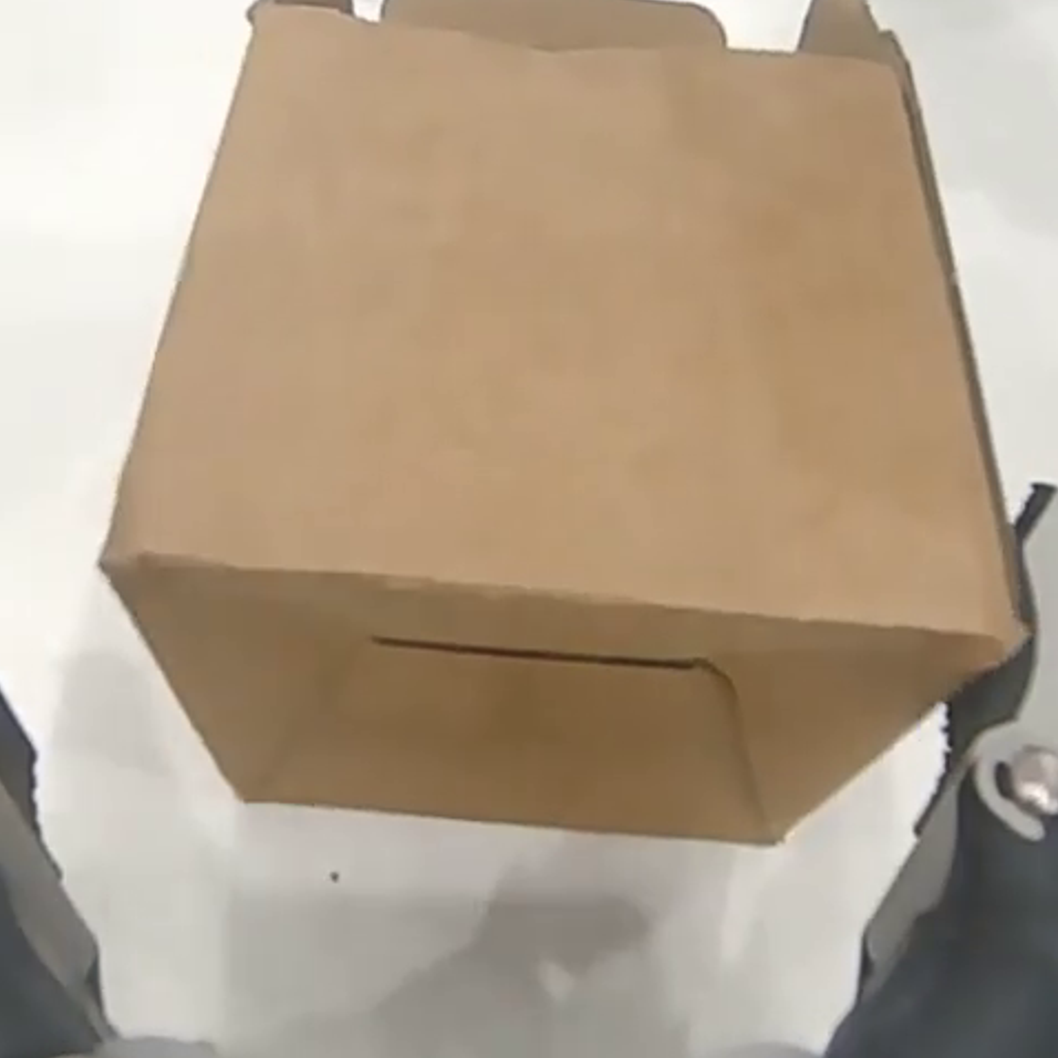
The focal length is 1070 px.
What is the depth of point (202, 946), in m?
0.145
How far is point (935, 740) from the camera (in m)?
0.164
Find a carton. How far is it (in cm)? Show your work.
Location: (543, 406)
Opposite edges: (152, 364), (985, 418)
Size in pixels = √((985 − 152)² + (418 − 364)²) = 835 px
Physical size ≈ 7.9 cm
Depth = focal length × physical size ÷ size in pixels = 1070 × 7.9 ÷ 835 = 10.1 cm
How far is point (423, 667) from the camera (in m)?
0.102
